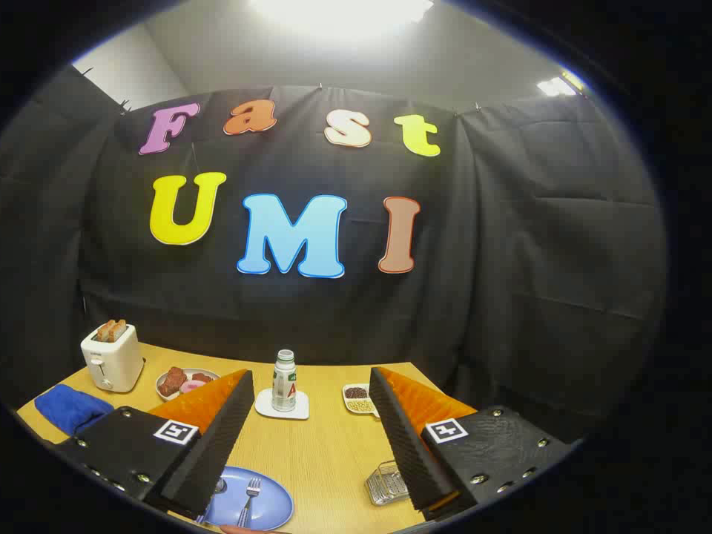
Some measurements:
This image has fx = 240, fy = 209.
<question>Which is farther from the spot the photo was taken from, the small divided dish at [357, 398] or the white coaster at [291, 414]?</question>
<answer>The small divided dish</answer>
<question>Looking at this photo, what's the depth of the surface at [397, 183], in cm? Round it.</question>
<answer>87 centimetres</answer>
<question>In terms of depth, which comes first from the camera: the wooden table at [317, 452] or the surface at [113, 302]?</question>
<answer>The wooden table at [317, 452]</answer>
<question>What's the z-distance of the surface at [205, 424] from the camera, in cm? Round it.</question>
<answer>6 centimetres</answer>
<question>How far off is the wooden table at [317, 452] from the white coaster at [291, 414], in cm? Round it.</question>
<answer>16 centimetres</answer>
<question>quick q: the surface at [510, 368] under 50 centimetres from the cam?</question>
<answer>No</answer>
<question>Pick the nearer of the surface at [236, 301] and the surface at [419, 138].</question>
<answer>The surface at [236, 301]</answer>
